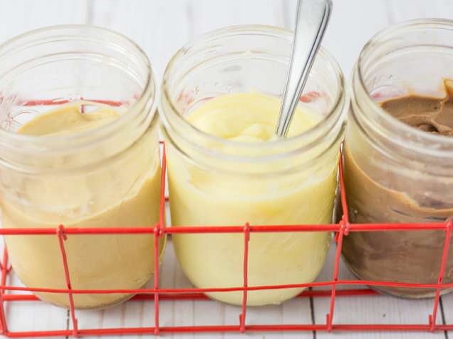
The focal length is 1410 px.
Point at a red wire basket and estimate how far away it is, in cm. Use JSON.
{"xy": [332, 289], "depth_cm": 65.2}
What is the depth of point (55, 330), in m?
0.66
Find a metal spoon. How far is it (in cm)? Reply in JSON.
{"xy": [303, 49], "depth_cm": 58.6}
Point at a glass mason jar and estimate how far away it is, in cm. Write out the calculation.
Pixel: (72, 158)
Opposite edges: (52, 27), (95, 305)
Apparent span = √((95 − 52)² + (305 − 27)²) = 281 px
True span ≈ 12.3 cm
Distance from the camera = focal length × true span / apparent span = 1410 × 12.3 / 281 = 61.7 cm
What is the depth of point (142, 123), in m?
0.60
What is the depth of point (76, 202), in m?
0.60
